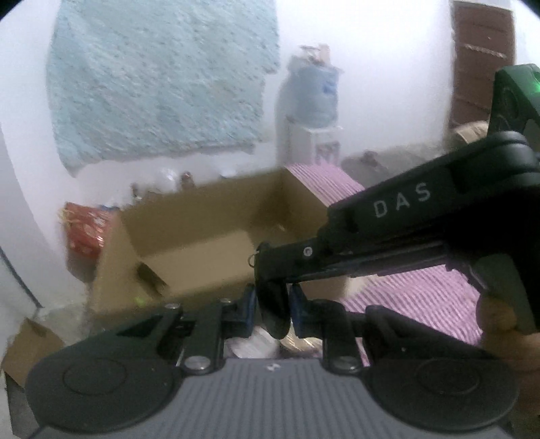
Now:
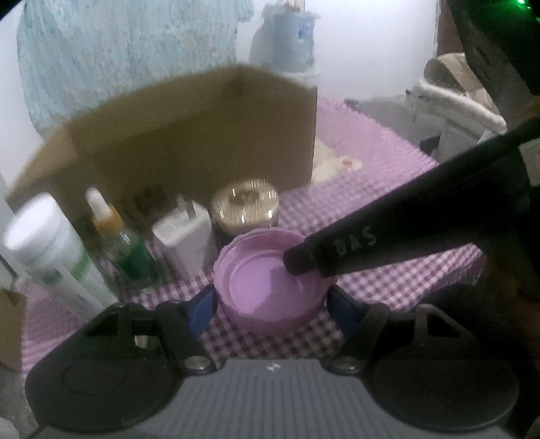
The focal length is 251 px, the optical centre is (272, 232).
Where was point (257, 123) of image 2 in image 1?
hidden
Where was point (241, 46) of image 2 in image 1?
[267, 98]
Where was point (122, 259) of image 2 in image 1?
hidden
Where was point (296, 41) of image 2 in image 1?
[321, 96]
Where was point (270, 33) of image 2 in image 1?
[295, 86]
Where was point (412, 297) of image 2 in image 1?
hidden
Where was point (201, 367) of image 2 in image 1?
on the gripper
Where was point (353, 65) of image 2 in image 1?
[373, 116]
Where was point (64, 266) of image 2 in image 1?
hidden
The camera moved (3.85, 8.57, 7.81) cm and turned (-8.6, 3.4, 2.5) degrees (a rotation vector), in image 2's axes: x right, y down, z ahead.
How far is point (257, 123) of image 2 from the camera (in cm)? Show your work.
In image 1: hidden, so can't triangulate
Estimated depth ~ 21.6 cm
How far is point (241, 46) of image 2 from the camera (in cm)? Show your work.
In image 1: (267, 98)
Lens distortion: too large to triangulate
Estimated depth ~ 121.8 cm
